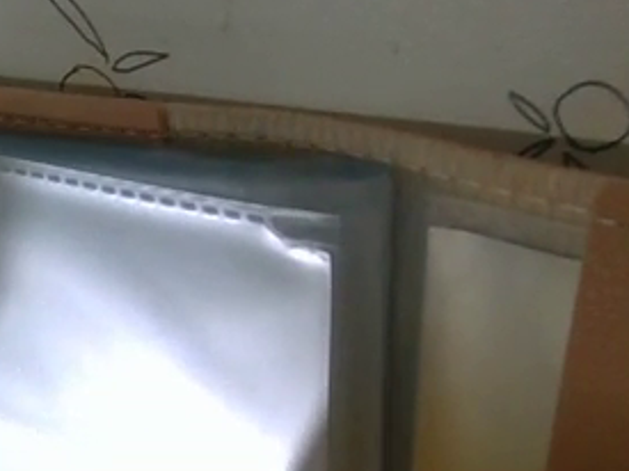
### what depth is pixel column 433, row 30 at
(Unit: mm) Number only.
78

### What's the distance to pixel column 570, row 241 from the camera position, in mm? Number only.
74

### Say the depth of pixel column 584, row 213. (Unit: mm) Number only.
73

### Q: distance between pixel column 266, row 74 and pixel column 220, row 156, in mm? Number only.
9

